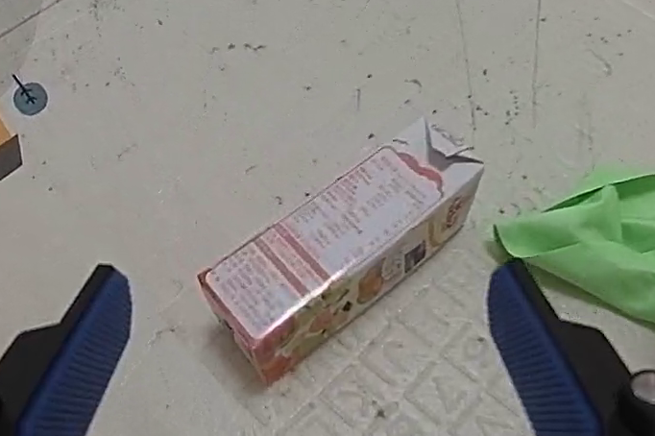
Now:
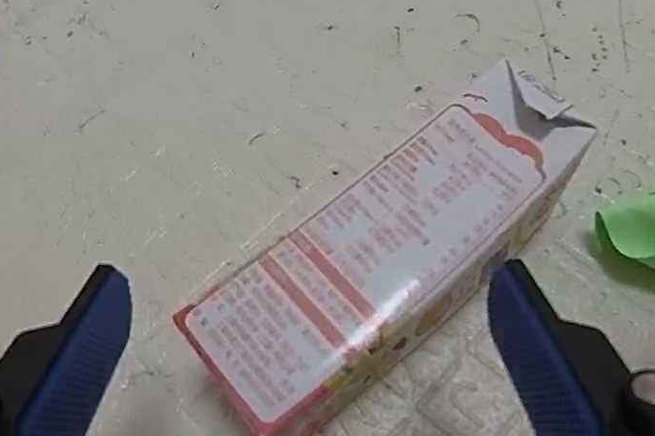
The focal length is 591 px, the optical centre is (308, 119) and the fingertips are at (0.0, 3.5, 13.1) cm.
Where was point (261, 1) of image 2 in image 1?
[257, 66]
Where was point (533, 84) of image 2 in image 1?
[440, 133]
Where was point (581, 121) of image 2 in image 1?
[472, 159]
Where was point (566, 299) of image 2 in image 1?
[472, 288]
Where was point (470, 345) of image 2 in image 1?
[399, 316]
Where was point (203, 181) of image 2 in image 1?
[211, 198]
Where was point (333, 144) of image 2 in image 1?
[307, 174]
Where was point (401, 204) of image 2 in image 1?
[345, 208]
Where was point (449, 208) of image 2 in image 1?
[376, 212]
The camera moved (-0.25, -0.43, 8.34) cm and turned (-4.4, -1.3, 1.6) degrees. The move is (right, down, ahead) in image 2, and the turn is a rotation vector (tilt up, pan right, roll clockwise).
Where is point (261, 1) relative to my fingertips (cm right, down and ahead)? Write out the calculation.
Same point in image 1: (257, 66)
Lens distortion: too large to triangulate
Depth: about 25.8 cm
Right of the camera: about -2.1 cm
Down from the camera: about -5.3 cm
Offset = (right, down, depth) - fingertips = (-2.1, -5.3, 25.8) - (0.0, 3.5, 13.1) = (-2.1, -8.8, 12.7) cm
Between the fingers? no
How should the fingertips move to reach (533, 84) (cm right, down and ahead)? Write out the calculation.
Same point in image 1: (440, 133)
Lens distortion: too large to triangulate
Depth: about 16.1 cm
Right of the camera: about 6.5 cm
Down from the camera: about -1.0 cm
Offset = (right, down, depth) - fingertips = (6.5, -1.0, 16.1) - (0.0, 3.5, 13.1) = (6.5, -4.5, 3.0) cm
Between the fingers? no
